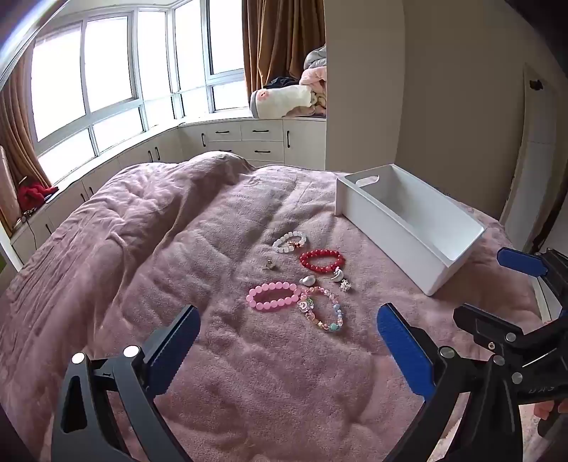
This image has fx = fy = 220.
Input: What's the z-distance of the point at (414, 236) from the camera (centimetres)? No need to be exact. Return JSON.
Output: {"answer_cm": 30}
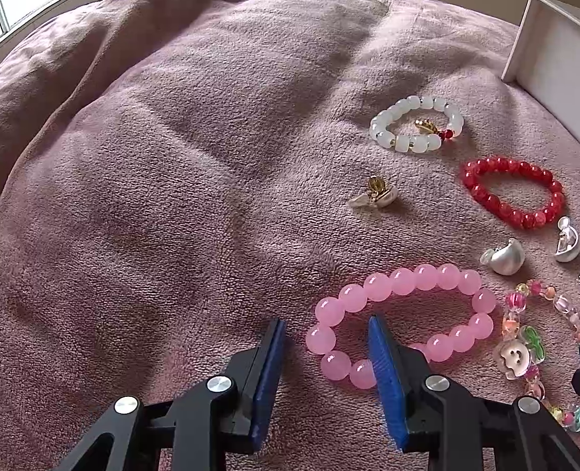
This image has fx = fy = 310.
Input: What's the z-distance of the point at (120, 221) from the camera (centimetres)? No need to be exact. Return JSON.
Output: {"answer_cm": 14}
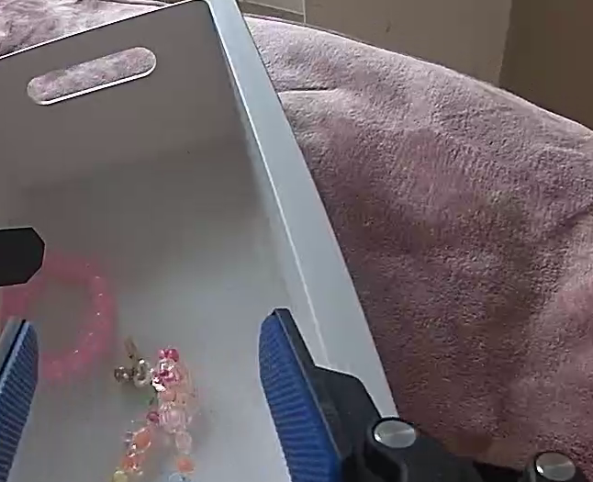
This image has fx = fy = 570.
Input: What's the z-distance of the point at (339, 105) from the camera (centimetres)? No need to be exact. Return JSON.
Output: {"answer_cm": 37}
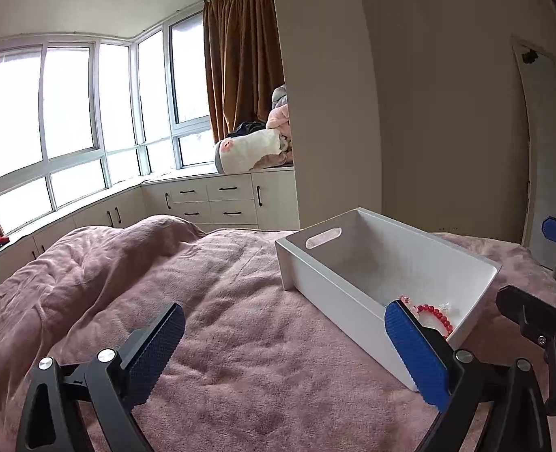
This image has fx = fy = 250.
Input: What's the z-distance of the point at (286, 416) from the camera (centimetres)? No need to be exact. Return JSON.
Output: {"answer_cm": 21}
